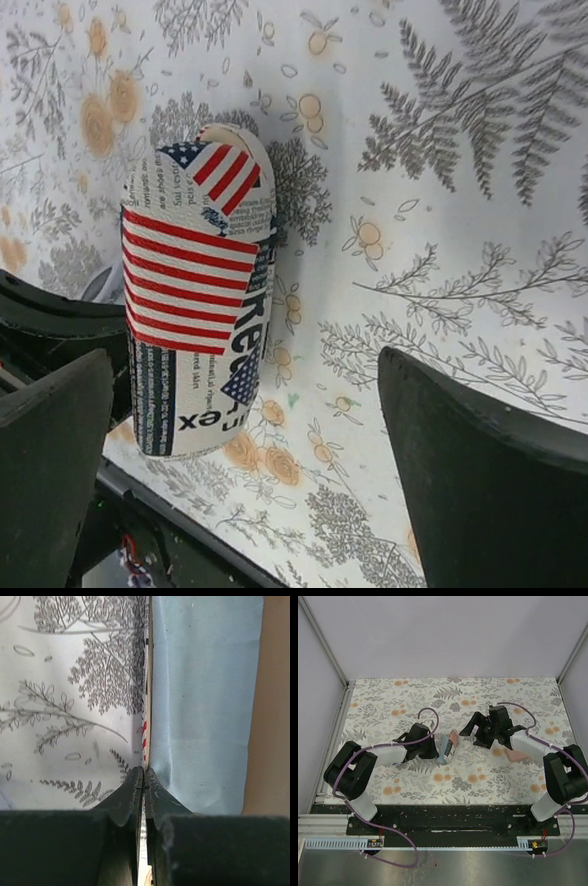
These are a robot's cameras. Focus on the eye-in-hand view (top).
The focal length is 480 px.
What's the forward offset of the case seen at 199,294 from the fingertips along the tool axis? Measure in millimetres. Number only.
46

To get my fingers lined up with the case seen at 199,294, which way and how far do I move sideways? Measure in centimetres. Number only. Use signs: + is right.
-1.8

